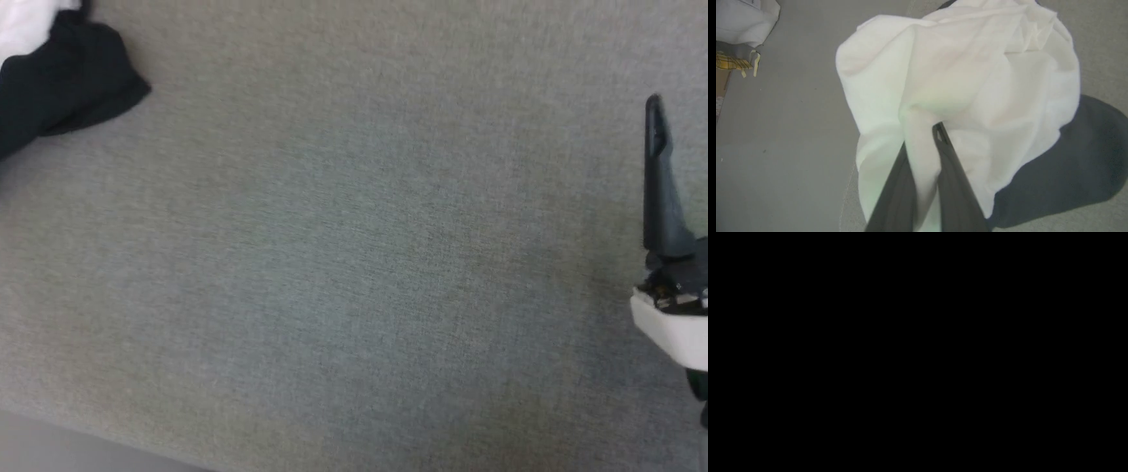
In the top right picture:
camera to the surface at x=764, y=40 distance pls
About 0.830 metres
How far would I have to move to get from the surface at x=1078, y=13 to the surface at x=761, y=56 in a straight line?
About 1.287 metres
Please report the distance between the lens and the surface at x=761, y=56.
About 0.851 metres
Tell me how far it is between the surface at x=764, y=40 and the surface at x=775, y=21.
About 0.132 metres
Work out how far the surface at x=775, y=21 is from the camera's viewpoint.
About 0.793 metres
Which object lies further away from the lens, the surface at x=1078, y=13 or the surface at x=766, y=59?
The surface at x=766, y=59
